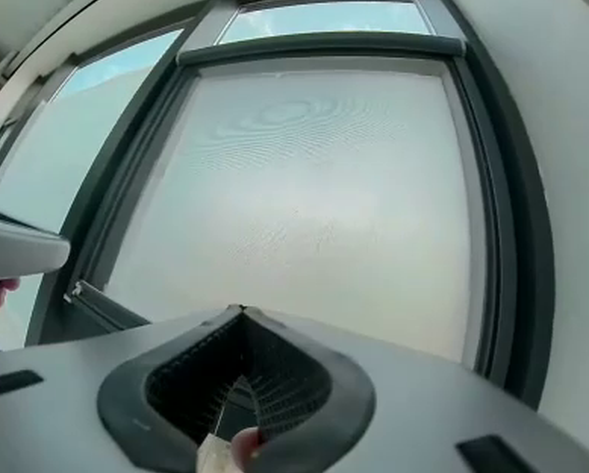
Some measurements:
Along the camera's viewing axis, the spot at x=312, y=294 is 40.9 cm out.
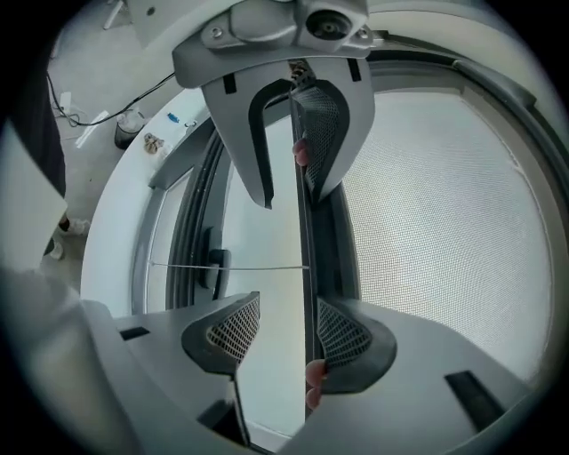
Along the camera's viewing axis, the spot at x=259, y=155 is 7.1 cm out.
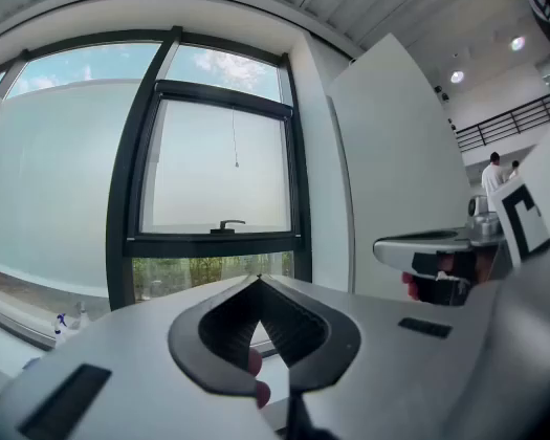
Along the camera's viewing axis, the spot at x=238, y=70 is 85.8 cm out.
